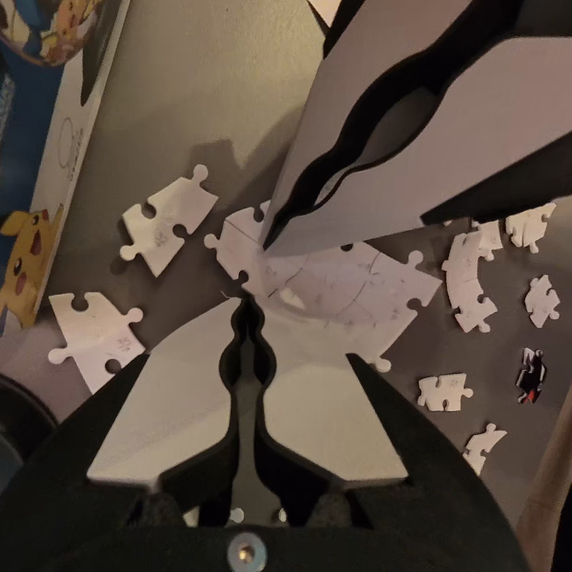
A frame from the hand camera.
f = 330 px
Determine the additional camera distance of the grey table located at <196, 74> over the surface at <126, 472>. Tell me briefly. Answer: by 0.078 metres
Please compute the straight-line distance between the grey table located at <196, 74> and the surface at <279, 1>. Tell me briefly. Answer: 0.050 metres
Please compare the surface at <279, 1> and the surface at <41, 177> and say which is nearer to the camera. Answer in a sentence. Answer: The closer one is the surface at <41, 177>.
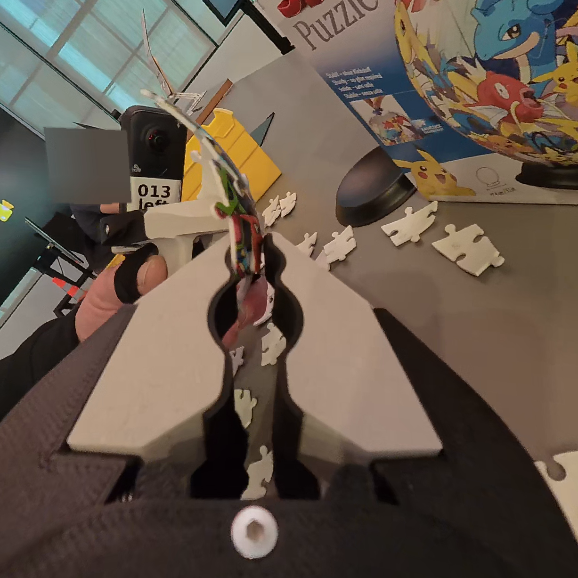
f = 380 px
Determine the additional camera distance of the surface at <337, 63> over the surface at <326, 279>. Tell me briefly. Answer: by 0.085 metres
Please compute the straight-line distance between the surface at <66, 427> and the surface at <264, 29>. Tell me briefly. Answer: 2.042 metres
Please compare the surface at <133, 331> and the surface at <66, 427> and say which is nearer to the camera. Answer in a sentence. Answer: The closer one is the surface at <66, 427>.
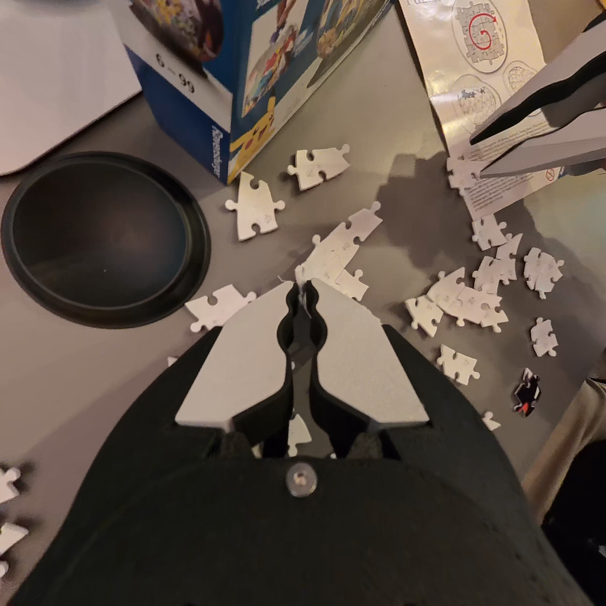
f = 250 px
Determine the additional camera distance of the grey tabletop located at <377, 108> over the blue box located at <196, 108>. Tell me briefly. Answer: by 0.082 metres
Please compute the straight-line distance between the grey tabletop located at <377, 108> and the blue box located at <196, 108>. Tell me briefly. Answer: 0.141 metres
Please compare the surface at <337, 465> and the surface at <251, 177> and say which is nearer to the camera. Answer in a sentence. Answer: The closer one is the surface at <337, 465>.
